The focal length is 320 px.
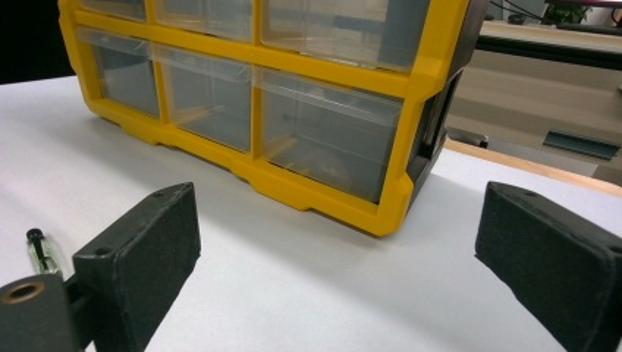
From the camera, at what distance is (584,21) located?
1356 millimetres

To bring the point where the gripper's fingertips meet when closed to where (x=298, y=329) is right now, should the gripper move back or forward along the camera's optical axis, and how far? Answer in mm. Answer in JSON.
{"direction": "forward", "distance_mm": 58}

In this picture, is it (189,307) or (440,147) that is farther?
(440,147)

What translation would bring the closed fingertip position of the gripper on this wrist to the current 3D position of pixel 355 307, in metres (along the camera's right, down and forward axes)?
(0.018, 0.070, 0.073)

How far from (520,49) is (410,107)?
0.95m

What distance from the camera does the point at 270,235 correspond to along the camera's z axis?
0.767 ft

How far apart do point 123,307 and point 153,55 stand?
285 mm

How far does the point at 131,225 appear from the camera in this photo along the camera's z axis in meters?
0.07

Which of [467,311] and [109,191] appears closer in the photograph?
[467,311]

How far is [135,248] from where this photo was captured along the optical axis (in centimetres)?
6.5

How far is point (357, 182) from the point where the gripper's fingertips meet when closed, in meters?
0.13

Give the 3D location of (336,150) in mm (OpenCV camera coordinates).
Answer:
(20, -19, 241)

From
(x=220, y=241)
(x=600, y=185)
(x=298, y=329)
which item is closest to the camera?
(x=298, y=329)

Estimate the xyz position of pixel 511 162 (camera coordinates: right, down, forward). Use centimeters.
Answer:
(27.3, -1.9, 43.2)

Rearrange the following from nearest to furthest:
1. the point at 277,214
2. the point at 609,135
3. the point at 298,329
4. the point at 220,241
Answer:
the point at 298,329, the point at 220,241, the point at 277,214, the point at 609,135

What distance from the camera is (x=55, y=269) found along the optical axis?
0.608ft

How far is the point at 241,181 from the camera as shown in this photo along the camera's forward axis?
0.29 m

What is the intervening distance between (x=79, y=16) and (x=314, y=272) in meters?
0.35

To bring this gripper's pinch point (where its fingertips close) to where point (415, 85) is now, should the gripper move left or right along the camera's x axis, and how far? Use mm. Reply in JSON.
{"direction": "right", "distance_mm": 51}

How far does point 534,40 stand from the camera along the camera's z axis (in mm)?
911

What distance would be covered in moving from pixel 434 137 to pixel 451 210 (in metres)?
0.07

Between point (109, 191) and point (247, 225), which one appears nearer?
point (247, 225)

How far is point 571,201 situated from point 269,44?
32.4cm

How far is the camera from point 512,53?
0.92 metres

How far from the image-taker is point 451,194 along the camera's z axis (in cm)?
30.6

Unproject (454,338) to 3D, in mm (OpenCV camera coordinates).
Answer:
(79, 89, 173)

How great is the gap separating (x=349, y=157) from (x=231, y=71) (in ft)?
0.38
